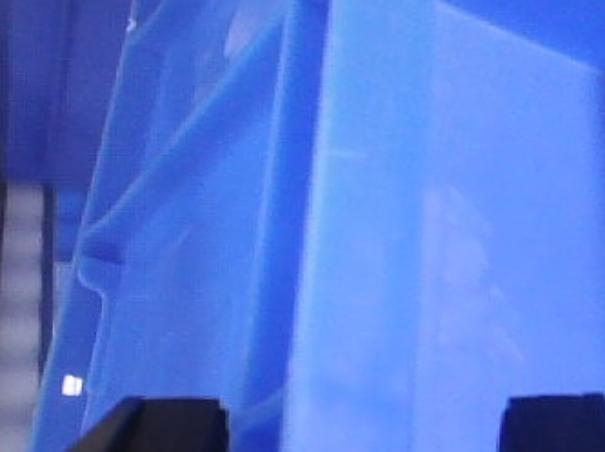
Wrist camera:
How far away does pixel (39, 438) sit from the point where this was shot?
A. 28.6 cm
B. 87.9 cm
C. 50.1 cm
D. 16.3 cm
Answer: A. 28.6 cm
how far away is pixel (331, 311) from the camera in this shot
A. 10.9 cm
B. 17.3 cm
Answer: A. 10.9 cm
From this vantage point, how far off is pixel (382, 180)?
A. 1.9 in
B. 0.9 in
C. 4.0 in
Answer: C. 4.0 in
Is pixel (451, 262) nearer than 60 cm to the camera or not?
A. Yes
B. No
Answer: A. Yes
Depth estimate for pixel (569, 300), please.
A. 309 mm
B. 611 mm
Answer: A. 309 mm
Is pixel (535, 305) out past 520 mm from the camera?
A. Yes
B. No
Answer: B. No
